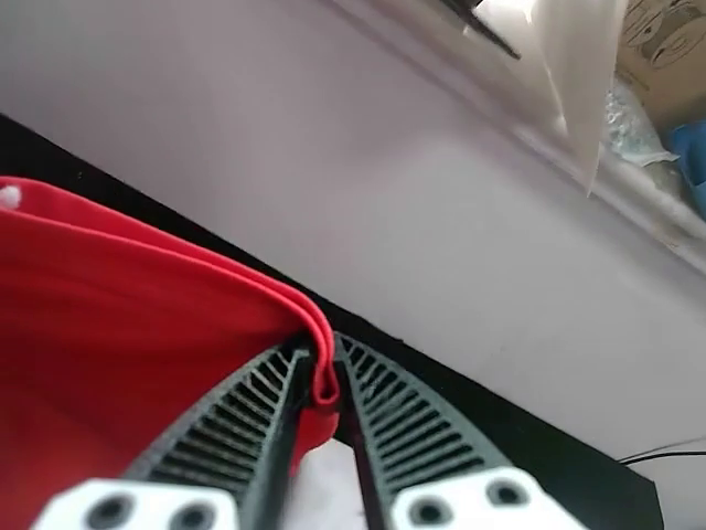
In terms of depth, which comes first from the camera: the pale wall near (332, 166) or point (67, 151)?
The pale wall near (332, 166)

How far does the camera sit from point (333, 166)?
37.9 cm

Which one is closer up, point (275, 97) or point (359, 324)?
Point (275, 97)

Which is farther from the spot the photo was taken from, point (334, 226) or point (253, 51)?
Point (334, 226)

